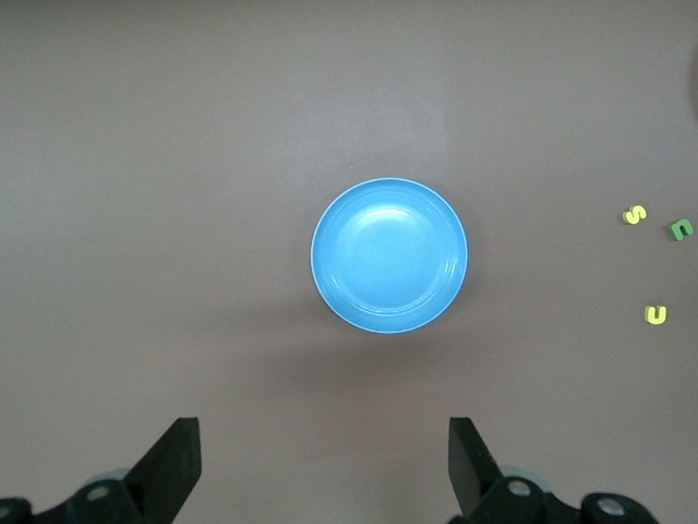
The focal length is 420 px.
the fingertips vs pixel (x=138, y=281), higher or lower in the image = Lower.
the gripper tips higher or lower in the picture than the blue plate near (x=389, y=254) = Lower.
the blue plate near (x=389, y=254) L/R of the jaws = Right.
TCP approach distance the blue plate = 39.1 centimeters.
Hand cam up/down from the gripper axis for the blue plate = Up.
